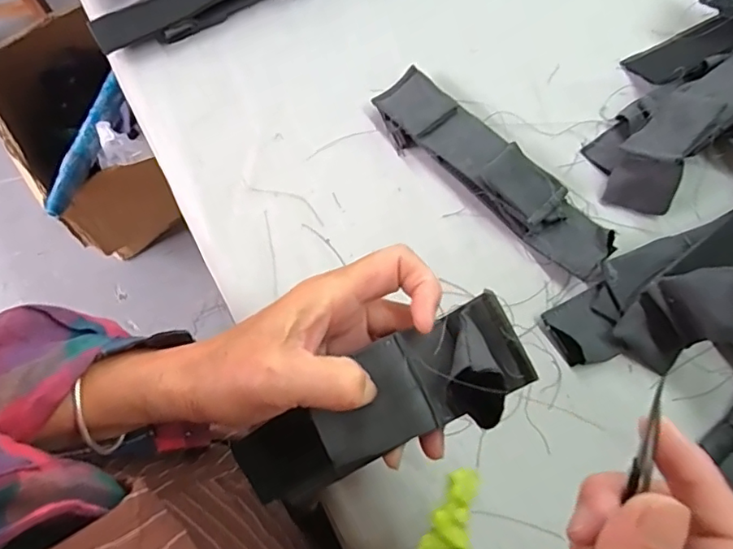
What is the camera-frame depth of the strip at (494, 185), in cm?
38.4
